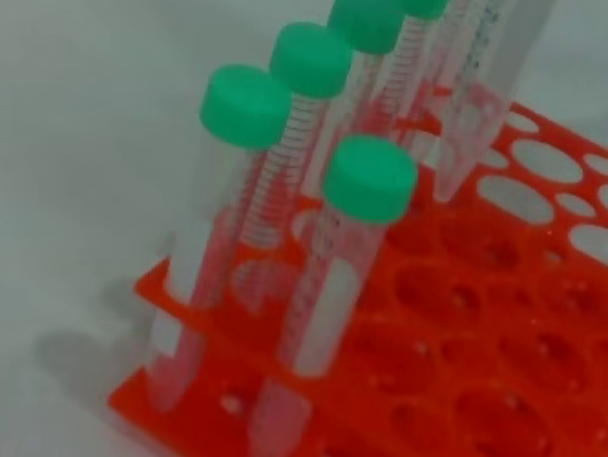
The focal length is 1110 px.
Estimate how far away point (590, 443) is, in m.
0.310
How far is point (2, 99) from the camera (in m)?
0.430
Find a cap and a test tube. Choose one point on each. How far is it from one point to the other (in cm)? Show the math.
Cap: pixel (371, 178), depth ≈ 25.3 cm
Test tube: pixel (247, 101), depth ≈ 26.1 cm
Gap across the image ≈ 3.4 cm
Depth gap = 26.1 − 25.3 = 0.8 cm
Straight-line distance = √(gap across the image² + depth gap²) = √(3.4² + 0.8²) = 3.5 cm
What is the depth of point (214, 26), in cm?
52.3
